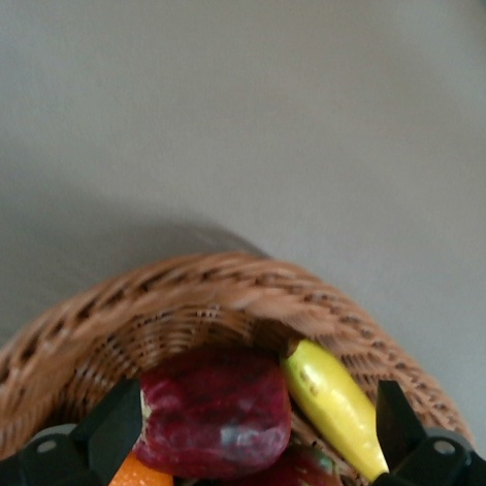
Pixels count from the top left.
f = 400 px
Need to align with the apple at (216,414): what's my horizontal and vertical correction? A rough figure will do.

2cm left and 2cm down, then it's aligned.

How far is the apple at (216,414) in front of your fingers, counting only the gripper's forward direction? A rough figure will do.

About 3cm.

